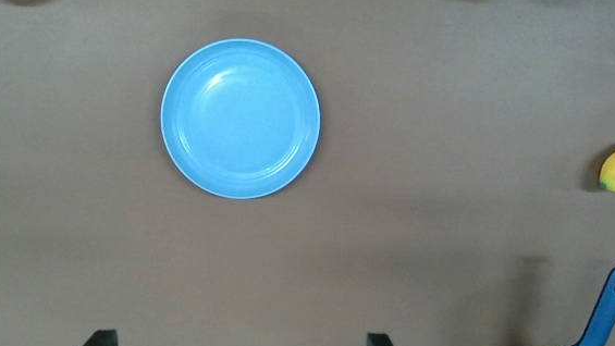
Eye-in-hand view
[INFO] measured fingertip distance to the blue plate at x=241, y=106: 411 millimetres
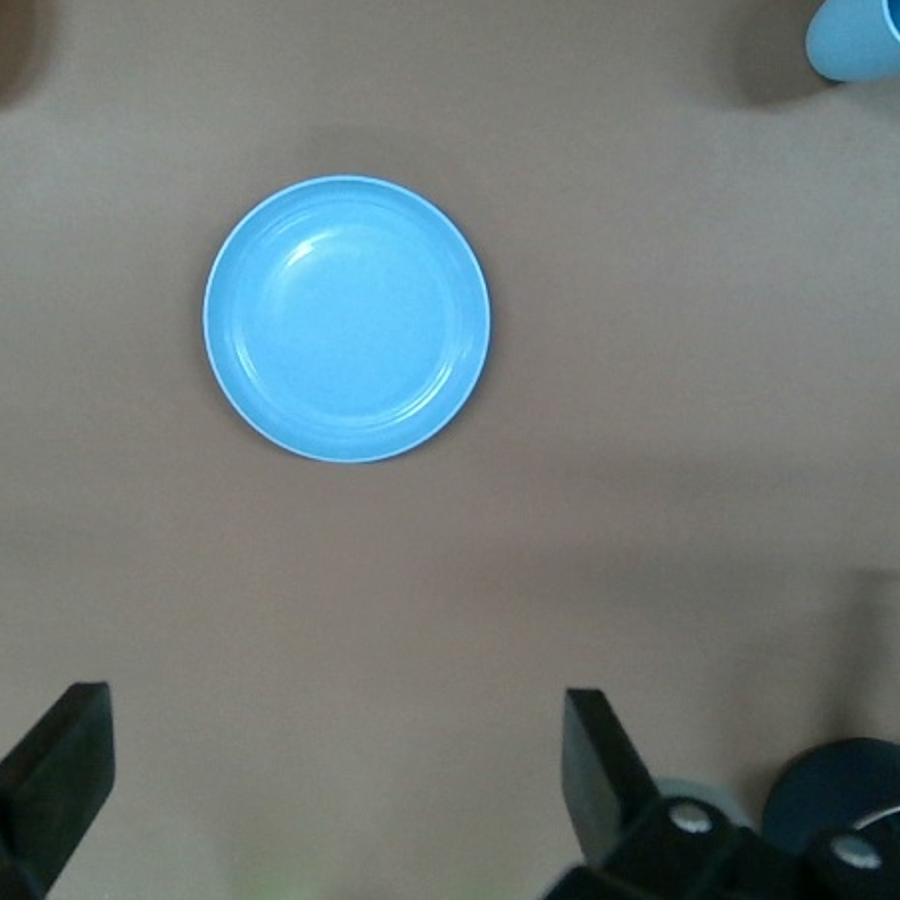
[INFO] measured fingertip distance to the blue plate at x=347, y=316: 410 millimetres
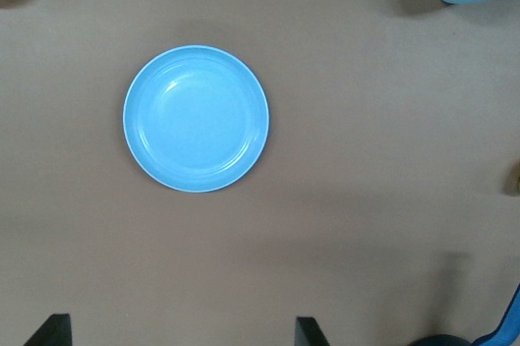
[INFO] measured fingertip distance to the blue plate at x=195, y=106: 406 millimetres
